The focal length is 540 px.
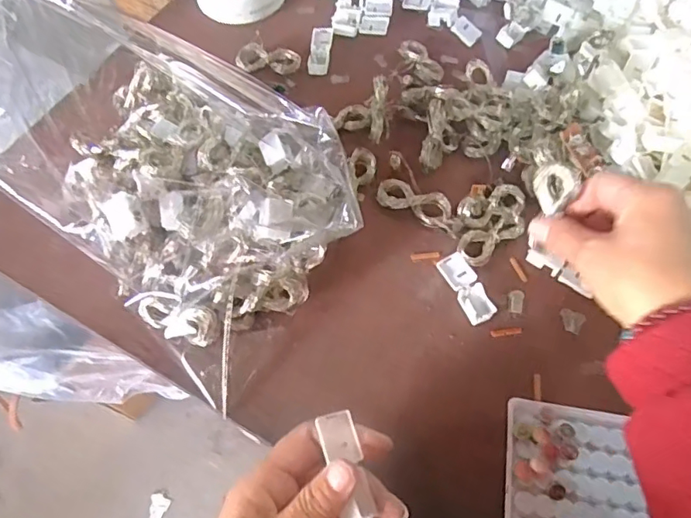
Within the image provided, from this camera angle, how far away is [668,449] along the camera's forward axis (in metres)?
0.233

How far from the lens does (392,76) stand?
20.06 inches

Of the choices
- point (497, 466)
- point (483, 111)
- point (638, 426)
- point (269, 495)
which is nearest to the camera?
point (638, 426)

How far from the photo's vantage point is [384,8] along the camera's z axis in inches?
21.48

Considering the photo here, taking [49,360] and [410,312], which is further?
[49,360]

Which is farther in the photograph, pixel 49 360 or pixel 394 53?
pixel 49 360

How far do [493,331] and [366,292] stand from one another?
9.6 cm

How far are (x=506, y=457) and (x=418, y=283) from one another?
13.3cm

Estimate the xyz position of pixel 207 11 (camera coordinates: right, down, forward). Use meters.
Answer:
(-0.138, -0.249, 0.543)

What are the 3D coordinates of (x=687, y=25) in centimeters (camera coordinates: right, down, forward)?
(27.7, -18.9, 43.7)

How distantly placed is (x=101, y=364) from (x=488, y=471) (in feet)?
2.145

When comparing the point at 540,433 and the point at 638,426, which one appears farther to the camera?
the point at 540,433

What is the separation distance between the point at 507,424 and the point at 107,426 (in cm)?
94.1

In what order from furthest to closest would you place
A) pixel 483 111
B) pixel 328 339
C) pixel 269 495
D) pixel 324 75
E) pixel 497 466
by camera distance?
pixel 324 75 > pixel 483 111 > pixel 328 339 > pixel 497 466 > pixel 269 495

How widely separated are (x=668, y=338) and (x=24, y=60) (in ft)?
2.097

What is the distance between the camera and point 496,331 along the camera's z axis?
1.273ft

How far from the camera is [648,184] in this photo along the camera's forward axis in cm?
29.6

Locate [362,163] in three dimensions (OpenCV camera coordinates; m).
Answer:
(0.014, -0.080, 0.449)

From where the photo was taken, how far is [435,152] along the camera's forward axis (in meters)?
0.448

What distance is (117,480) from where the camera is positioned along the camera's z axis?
105.8cm

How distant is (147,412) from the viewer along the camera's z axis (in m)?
1.067

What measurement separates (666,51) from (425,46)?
0.677ft

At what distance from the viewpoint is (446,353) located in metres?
0.381
